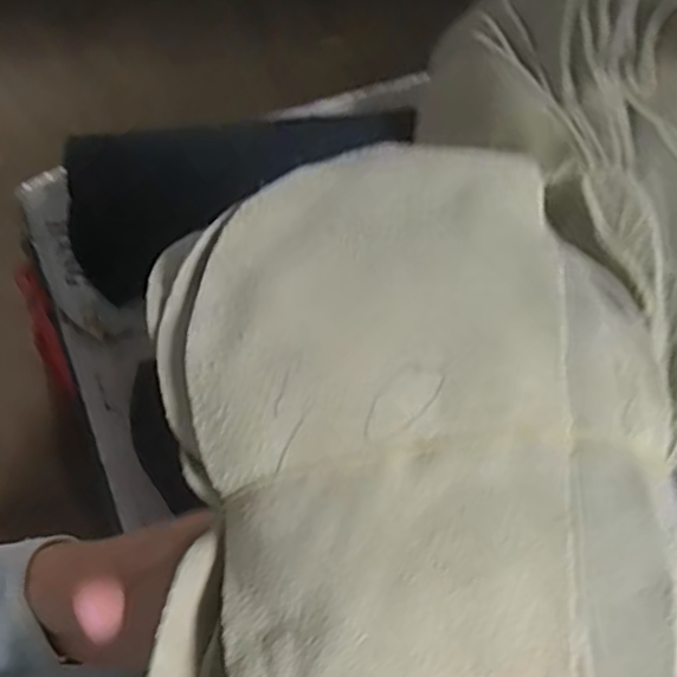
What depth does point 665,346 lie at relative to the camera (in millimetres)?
213

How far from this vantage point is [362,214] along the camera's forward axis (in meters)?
0.23

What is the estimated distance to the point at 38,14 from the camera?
184.6 cm

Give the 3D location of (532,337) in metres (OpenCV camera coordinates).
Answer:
(0.044, 0.002, 0.195)

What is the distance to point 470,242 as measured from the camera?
21.4 cm

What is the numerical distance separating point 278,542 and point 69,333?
0.911 ft

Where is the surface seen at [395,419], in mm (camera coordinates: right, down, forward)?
(13, 21, 189)

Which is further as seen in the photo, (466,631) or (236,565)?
(236,565)

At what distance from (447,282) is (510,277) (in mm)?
15

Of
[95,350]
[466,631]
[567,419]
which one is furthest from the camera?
[95,350]

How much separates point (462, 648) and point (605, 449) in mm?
55

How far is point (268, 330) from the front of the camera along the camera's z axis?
20.5 cm

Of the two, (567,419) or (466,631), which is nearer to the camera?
(466,631)

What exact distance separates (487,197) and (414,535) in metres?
0.10

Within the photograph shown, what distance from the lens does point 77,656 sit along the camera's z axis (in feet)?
0.87

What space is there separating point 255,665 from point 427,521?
55 mm

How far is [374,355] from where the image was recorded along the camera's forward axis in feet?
0.65

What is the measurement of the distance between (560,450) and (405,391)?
0.04 m

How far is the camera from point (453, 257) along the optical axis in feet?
0.69

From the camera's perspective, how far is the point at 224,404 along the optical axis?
20.1cm

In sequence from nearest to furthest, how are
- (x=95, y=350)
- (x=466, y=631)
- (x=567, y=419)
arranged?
(x=466, y=631) → (x=567, y=419) → (x=95, y=350)

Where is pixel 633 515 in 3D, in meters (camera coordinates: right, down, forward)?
(0.062, 0.040, 0.175)
